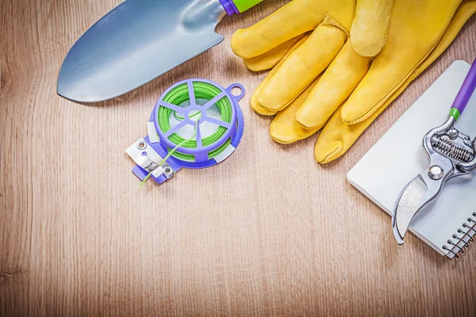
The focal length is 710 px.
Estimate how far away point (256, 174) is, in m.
0.645
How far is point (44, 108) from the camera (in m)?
0.656
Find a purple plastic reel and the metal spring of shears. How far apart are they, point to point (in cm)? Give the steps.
Purple plastic reel: at (183, 126), depth ≈ 64.0 cm
Metal spring of shears: at (451, 150), depth ≈ 59.5 cm
Gap in the image plane ≈ 23.0 cm
Depth gap = 64.0 − 59.5 = 4.5 cm
Distance = √(gap in the image plane² + depth gap²) = √(23.0² + 4.5²) = 23.4 cm
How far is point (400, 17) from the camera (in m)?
0.602
